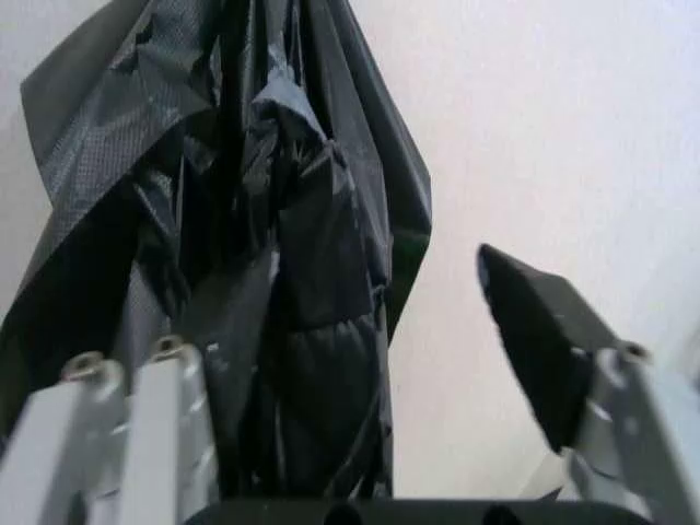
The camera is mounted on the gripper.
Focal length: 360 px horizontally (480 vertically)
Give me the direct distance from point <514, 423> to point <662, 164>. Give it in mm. Approximately 402 mm.
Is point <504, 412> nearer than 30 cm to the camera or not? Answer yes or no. No.
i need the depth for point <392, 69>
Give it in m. It's about 0.28 m away.
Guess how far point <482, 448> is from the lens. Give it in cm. It's about 64 cm away.
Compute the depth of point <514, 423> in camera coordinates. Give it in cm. It's roughly 67 cm from the lens.
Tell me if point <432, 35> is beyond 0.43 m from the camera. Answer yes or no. No.
